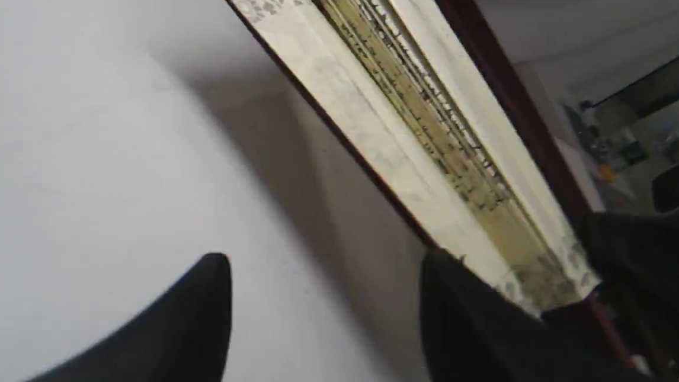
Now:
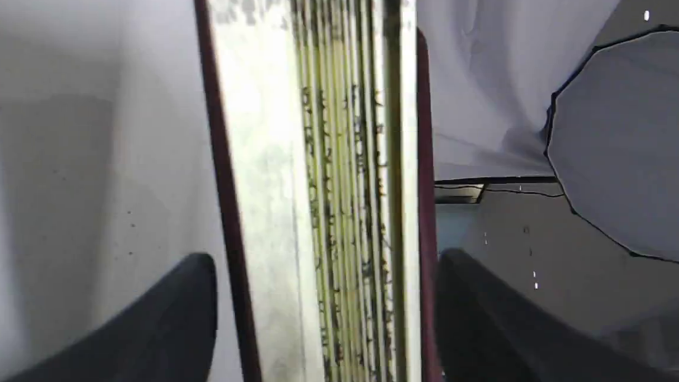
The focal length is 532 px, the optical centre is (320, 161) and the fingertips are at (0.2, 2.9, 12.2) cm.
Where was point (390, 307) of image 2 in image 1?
[448, 107]
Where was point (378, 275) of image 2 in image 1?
[431, 94]
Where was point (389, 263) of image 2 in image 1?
[432, 83]
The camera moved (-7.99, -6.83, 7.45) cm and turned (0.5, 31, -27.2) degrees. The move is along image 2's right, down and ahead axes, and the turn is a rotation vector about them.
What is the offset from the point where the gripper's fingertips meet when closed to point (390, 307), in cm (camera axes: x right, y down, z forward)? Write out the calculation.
In image 1: (448, 107)
Lens distortion: small
Corrected for the turn = (448, 107) rotated by (-0.5, -31, 27.2) degrees = (174, 107)
Parallax in x = 174 - 390 = -216 px
Pixels from centre = 174 - 320 = -146 px
Depth = (focal length × move right - pixels from centre × move ahead) / parallax = (532 × (-7.99) - (-146) × 7.45) / (-216) = (-4250.68 - (-1087.7)) / (-216) = -3162.98 / (-216) = 14.6 cm
Right of the camera = (x - centre x) × depth / focal length = (390 - 320) × 14.6 / 532 = 1.9 cm
Down from the camera = (y - centre y) × depth / focal length = (307 - 161) × 14.6 / 532 = 4.0 cm
Offset = (right, down, depth) - fingertips = (1.9, 4.0, 14.6) - (0.2, 2.9, 12.2) = (1.7, 1.1, 2.4) cm
Between the fingers? no
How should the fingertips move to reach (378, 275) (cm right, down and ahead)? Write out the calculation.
In image 1: (431, 94)
Lens distortion: small
Corrected for the turn = (431, 94) rotated by (-0.5, -31, 27.2) degrees = (165, 87)
Parallax in x = 165 - 378 = -213 px
Pixels from centre = 165 - 320 = -155 px
Depth = (focal length × move right - pixels from centre × move ahead) / parallax = (532 × (-7.99) - (-155) × 7.45) / (-213) = (-4250.68 - (-1154.75)) / (-213) = -3095.93 / (-213) = 14.5 cm
Right of the camera = (x - centre x) × depth / focal length = (378 - 320) × 14.5 / 532 = 1.6 cm
Down from the camera = (y - centre y) × depth / focal length = (275 - 161) × 14.5 / 532 = 3.1 cm
Offset = (right, down, depth) - fingertips = (1.6, 3.1, 14.5) - (0.2, 2.9, 12.2) = (1.4, 0.2, 2.3) cm
Between the fingers? no
